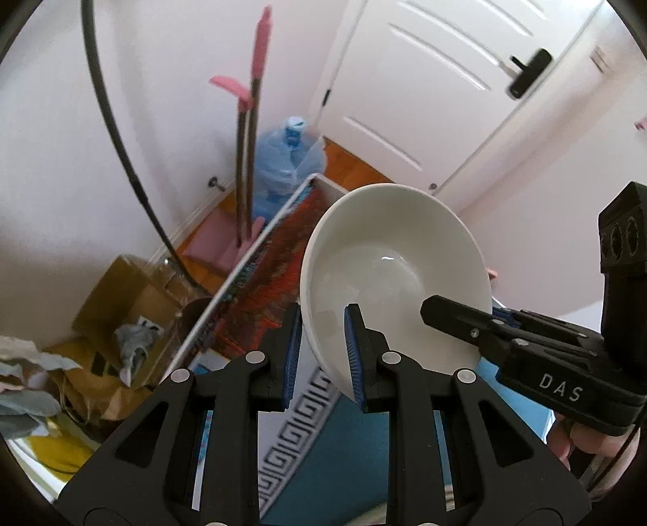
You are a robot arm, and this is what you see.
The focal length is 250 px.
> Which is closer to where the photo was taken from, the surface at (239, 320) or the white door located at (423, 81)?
the surface at (239, 320)
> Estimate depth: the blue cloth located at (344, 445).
~15.8 cm
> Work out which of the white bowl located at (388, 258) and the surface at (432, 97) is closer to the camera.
the white bowl located at (388, 258)
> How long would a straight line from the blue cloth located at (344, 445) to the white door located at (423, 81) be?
~124.2 cm
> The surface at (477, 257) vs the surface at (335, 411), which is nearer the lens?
the surface at (477, 257)
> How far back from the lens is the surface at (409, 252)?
~15.8 cm
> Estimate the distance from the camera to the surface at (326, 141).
~139.5 cm
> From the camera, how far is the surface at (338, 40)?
~86.3 cm
